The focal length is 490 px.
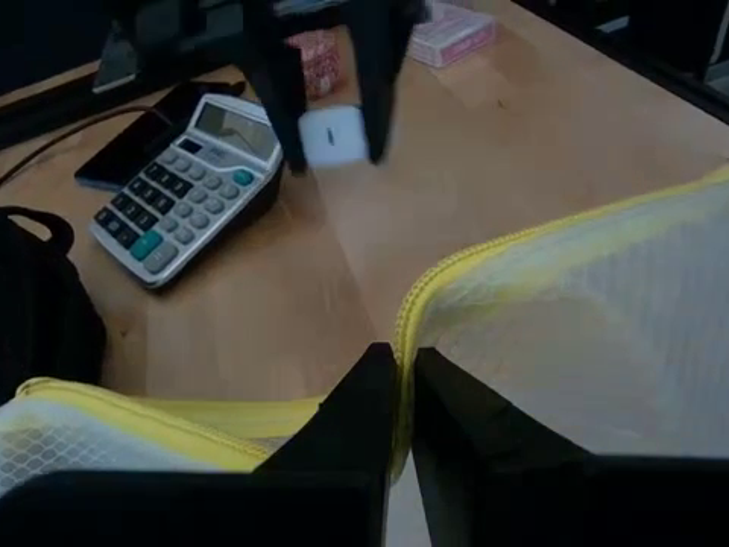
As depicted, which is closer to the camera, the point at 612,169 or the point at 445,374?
the point at 445,374

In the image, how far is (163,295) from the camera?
313mm

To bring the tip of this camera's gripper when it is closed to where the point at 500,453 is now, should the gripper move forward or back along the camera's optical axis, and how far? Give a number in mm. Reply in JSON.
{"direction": "back", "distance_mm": 50}

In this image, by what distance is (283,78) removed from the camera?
258 mm

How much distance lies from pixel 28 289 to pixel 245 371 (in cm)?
11.2

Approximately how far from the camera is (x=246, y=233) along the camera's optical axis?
0.337 m

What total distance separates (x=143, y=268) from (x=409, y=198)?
0.179 metres

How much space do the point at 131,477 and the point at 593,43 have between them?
472mm

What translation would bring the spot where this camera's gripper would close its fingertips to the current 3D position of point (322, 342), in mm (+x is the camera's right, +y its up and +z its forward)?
(-28, -17, 152)

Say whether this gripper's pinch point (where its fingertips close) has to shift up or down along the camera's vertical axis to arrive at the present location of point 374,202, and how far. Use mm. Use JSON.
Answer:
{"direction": "up", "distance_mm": 67}

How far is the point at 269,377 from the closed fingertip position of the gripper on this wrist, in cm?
15.7

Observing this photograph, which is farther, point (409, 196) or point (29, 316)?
point (409, 196)

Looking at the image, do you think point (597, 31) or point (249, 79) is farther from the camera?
point (597, 31)

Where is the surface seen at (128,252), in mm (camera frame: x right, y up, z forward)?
(-160, 14, 326)

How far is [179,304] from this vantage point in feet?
0.997

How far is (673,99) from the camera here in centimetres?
33.7

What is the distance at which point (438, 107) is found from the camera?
394 millimetres

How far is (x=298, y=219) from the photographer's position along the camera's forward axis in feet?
1.101

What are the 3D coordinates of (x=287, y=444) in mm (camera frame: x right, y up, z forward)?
(-10, -22, 62)

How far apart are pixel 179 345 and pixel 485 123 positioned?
10.26 inches

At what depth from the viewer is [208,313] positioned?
0.960 feet

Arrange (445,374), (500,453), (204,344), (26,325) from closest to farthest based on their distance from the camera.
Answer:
(500,453) < (445,374) < (26,325) < (204,344)

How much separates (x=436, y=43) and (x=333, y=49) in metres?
0.090

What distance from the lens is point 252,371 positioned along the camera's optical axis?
25.8 centimetres

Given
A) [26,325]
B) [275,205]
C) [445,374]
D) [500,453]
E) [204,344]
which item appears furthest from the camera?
[275,205]

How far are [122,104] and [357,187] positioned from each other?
1.115 feet

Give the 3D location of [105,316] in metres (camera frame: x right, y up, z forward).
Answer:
(-0.168, -0.028, 0.310)
